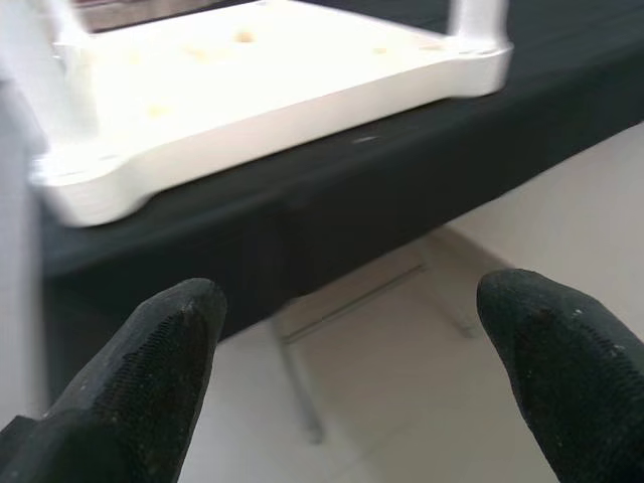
What distance is the spot at pixel (x=529, y=371) from the camera at?
A: 16.4 centimetres B: 34.1 centimetres C: 7.9 centimetres
C: 7.9 centimetres
Does the spot at pixel (x=129, y=217) appear closer to the camera than the spot at pixel (x=346, y=436) in this picture?
A: Yes B: No
A: Yes
What's the depth to the spot at pixel (x=72, y=252)?
A: 22.3 centimetres B: 37.2 centimetres
A: 22.3 centimetres
what is distance of the spot at pixel (x=408, y=135) to the camera
A: 31.1 centimetres B: 66.4 centimetres
A: 31.1 centimetres
Camera-to-spot at pixel (x=254, y=137) range?
A: 27.5 centimetres B: 57.4 centimetres C: 120.1 centimetres
A: 27.5 centimetres
Compute the depth of the spot at pixel (x=337, y=418) in camera coordinates.
A: 90.7 centimetres B: 210.7 centimetres C: 138.2 centimetres D: 59.5 centimetres
A: 90.7 centimetres
